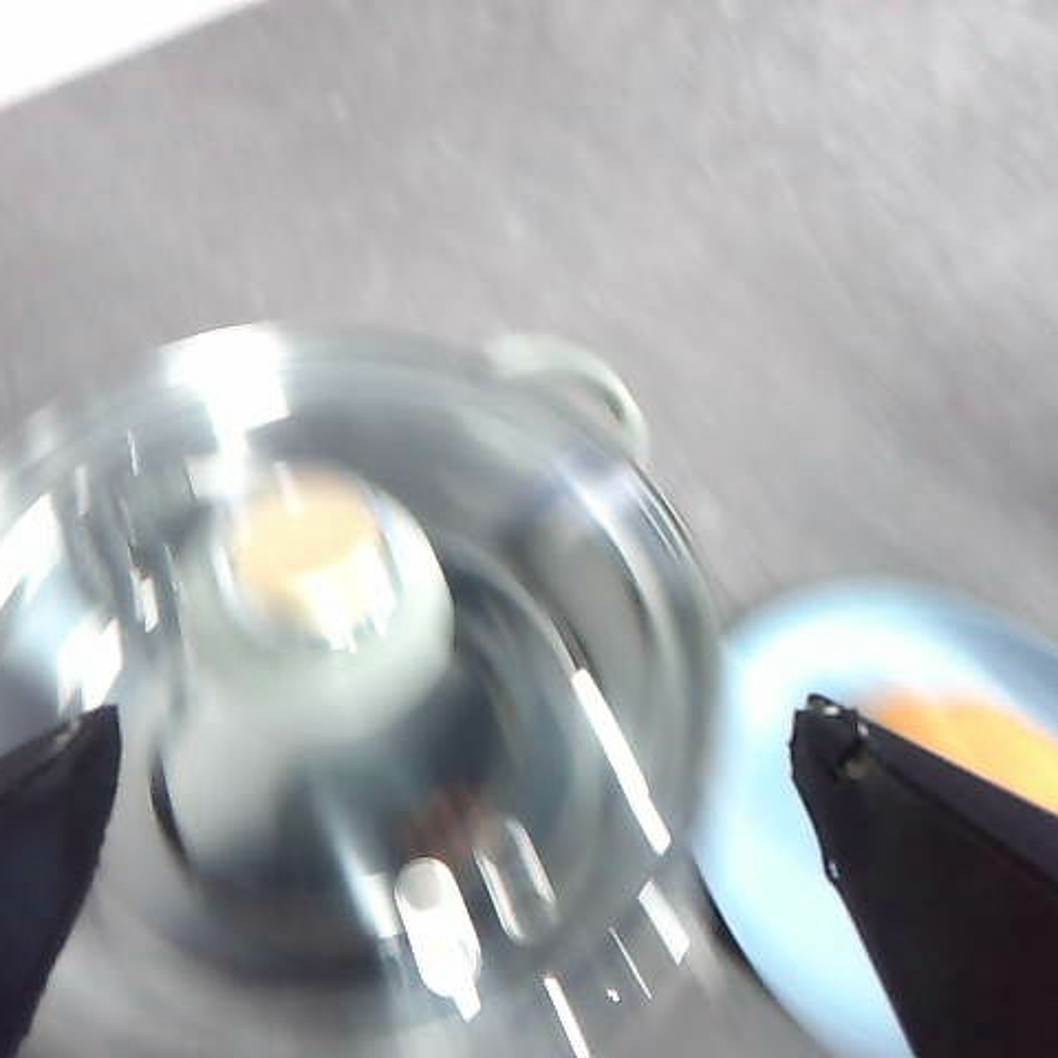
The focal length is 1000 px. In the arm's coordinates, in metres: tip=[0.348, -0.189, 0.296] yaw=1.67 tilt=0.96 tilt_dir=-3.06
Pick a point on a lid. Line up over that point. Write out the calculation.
Lid: at (380, 594)
Where the gripper would land: (448, 979)
Gap right in the image ≈ -0.019 m
Gap up in the image ≈ 0.076 m
Image right, in the arm's axes = (cos(yaw), sin(yaw)) = (cos(1.67), sin(1.67)) = (-0.099, 0.995)
Image up, in the arm's axes = (-sin(yaw), cos(yaw)) = (-0.995, -0.099)
Move = gap right * image right + gap up * image up = -0.019 * (-0.099, 0.995) + 0.076 * (-0.995, -0.099) = (-0.074, -0.026) m
Target = tip + move = (0.348, -0.189) + (-0.074, -0.026) = (0.274, -0.215) m
Length of the move = sqrt((-0.074)^2 + (-0.026)^2) = 0.078 m
Lined up to begin with (within 0.02 m)? 0.078 >= 0.02, so no
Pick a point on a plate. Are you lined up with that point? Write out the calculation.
Plate: at (845, 640)
Where the gripper would land: (448, 979)
Gap right in the image ≈ 0.177 m
Gap up in the image ≈ 0.159 m
Image right, in the arm's axes = (cos(yaw), sin(yaw)) = (cos(1.67), sin(1.67)) = (-0.099, 0.995)
Image up, in the arm's axes = (-sin(yaw), cos(yaw)) = (-0.995, -0.099)
Move = gap right * image right + gap up * image up = 0.177 * (-0.099, 0.995) + 0.159 * (-0.995, -0.099) = (-0.176, 0.160) m
Target = tip + move = (0.348, -0.189) + (-0.176, 0.160) = (0.172, -0.029) m
Length of the move = sqrt((-0.176)^2 + 0.160^2) = 0.238 m
Lined up (within 0.02 m)? 0.238 >= 0.02, so no
